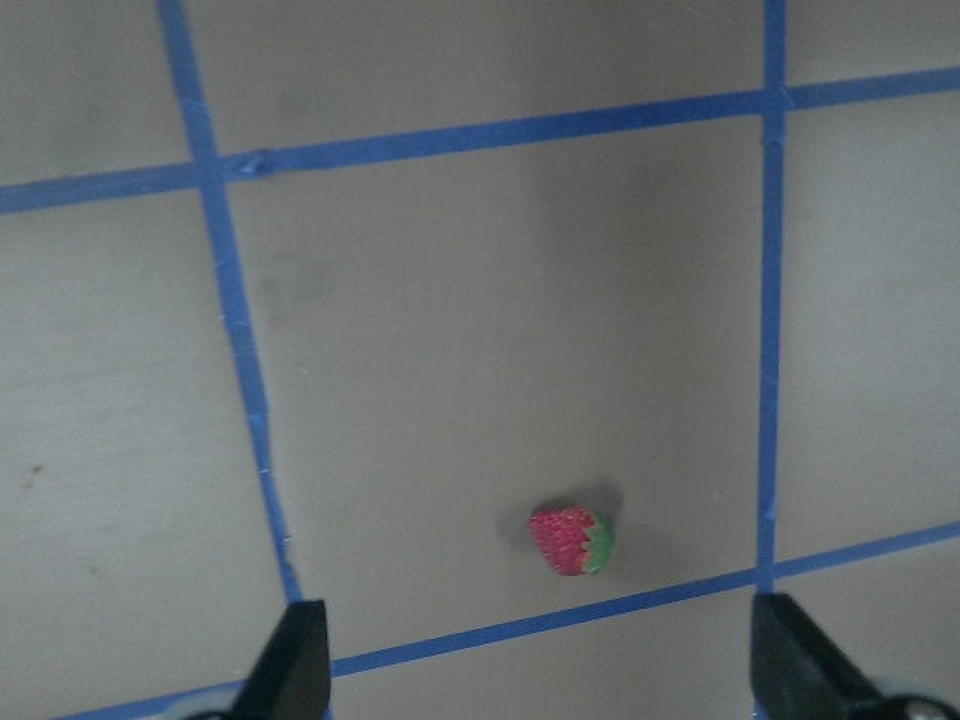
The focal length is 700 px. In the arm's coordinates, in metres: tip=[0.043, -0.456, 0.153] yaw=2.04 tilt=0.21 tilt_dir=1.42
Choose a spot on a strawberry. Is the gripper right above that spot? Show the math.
Strawberry: pixel (575, 536)
Where the gripper would land: (451, 413)
Error right in the picture: about 0.052 m
Error up in the picture: about -0.057 m
Picture right, in the arm's axes = (cos(yaw), sin(yaw)) = (cos(2.04), sin(2.04)) = (-0.452, 0.892)
Picture up, in the arm's axes = (-sin(yaw), cos(yaw)) = (-0.892, -0.452)
Move = error right * picture right + error up * picture up = 0.052 * (-0.452, 0.892) + (-0.057) * (-0.892, -0.452) = (0.027, 0.072) m
New position = tip + move = (0.043, -0.456) + (0.027, 0.072) = (0.070, -0.384) m
Distance to move = sqrt(0.027^2 + 0.072^2) = 0.077 m
Lined up (within 0.02 m)? 0.077 >= 0.02, so no
